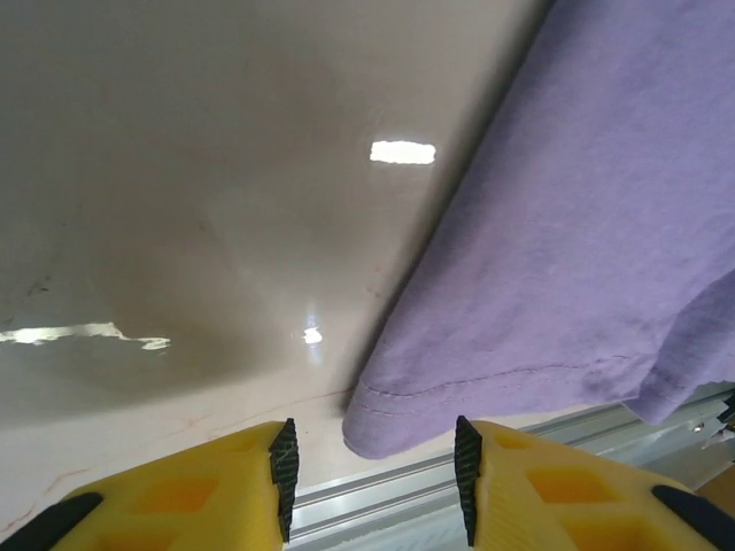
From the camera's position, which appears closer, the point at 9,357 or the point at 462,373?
the point at 9,357

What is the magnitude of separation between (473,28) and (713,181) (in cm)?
9.3

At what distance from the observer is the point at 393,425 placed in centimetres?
12.2

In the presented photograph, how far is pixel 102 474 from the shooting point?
0.105 m

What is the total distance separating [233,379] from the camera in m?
0.100

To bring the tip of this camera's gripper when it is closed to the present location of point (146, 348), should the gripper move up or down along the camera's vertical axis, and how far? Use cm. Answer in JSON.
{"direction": "up", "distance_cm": 2.1}

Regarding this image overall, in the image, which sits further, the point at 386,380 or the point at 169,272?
the point at 386,380

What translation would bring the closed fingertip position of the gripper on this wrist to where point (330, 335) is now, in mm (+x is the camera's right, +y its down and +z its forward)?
(-10, -21, 9)

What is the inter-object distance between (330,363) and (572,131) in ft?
0.240

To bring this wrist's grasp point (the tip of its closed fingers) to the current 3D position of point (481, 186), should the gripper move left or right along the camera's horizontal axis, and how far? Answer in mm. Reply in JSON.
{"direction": "right", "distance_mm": 20}

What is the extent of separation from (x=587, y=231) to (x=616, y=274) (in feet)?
0.096

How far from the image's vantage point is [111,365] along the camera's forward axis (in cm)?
8.3

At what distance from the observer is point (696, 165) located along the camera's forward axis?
11.0cm

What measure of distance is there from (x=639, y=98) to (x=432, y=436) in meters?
0.103

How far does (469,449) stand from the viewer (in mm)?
83

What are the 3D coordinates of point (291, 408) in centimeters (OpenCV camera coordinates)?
(-2.0, 3.4, 11.7)

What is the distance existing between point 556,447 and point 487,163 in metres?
0.051

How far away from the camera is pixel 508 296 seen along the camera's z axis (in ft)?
0.384

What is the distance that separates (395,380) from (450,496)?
147mm

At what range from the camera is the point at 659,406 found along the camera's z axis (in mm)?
179

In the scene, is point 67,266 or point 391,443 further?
point 391,443

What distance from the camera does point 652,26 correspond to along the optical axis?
78 mm

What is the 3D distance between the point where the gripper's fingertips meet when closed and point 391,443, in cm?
3.5

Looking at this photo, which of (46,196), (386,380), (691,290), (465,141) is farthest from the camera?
(691,290)

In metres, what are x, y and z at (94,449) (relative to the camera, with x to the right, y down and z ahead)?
(-0.060, 0.038, 0.098)

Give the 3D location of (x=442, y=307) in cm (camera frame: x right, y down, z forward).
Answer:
(1.8, 0.8, 10.7)

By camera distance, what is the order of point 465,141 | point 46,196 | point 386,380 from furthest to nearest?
point 386,380
point 465,141
point 46,196
